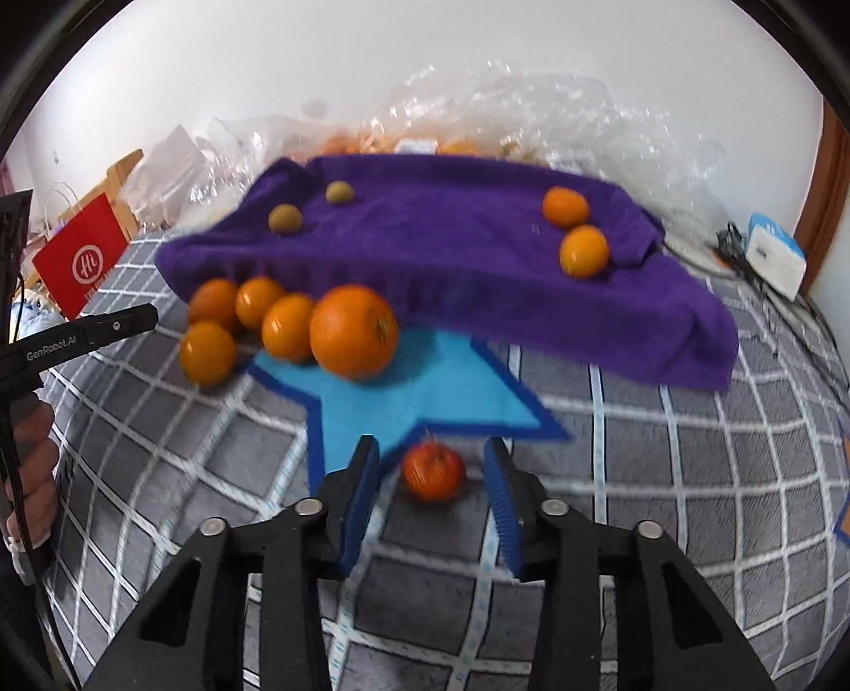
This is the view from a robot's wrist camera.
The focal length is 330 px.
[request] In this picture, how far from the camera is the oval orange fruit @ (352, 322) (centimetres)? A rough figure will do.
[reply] It's 13 centimetres away.
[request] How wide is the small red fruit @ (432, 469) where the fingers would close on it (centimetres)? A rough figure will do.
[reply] roughly 2 centimetres
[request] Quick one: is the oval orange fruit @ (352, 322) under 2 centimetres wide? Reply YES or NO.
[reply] NO
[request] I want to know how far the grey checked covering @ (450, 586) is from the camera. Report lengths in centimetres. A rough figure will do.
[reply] Estimated at 9 centimetres.
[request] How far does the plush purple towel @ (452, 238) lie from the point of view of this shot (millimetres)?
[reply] About 224 millimetres.
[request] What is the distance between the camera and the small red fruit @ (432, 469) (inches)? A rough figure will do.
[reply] Maybe 4 inches.
